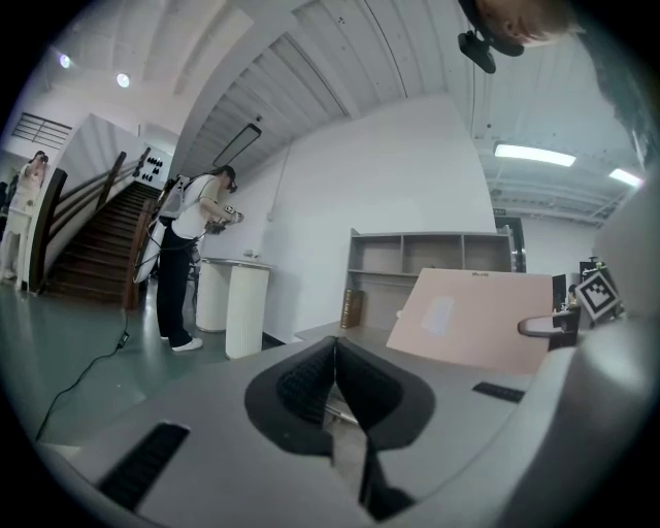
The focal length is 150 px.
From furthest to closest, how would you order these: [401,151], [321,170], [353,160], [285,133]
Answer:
[285,133], [321,170], [353,160], [401,151]

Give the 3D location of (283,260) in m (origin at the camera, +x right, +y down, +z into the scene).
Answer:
(-0.465, -0.025, 1.433)

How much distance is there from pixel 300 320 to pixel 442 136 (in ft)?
6.025

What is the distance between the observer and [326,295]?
44.34 inches

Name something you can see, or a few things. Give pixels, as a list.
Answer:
- flat box (473, 320)

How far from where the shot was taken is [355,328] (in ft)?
2.814

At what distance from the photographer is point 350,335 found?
2.358 feet

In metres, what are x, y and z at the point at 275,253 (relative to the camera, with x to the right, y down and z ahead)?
(-0.566, -0.100, 1.509)

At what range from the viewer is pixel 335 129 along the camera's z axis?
55.93 inches

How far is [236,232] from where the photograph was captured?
2.103 m

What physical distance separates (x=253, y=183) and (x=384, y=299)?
2.494 meters

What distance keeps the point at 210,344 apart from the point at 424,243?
1.805 meters

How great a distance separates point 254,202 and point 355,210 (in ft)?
5.245

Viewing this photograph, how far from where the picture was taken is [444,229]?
78.9 centimetres

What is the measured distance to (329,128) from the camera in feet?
4.861

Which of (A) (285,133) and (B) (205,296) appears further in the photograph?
(A) (285,133)

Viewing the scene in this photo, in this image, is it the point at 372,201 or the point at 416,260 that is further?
the point at 372,201

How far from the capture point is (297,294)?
1268mm
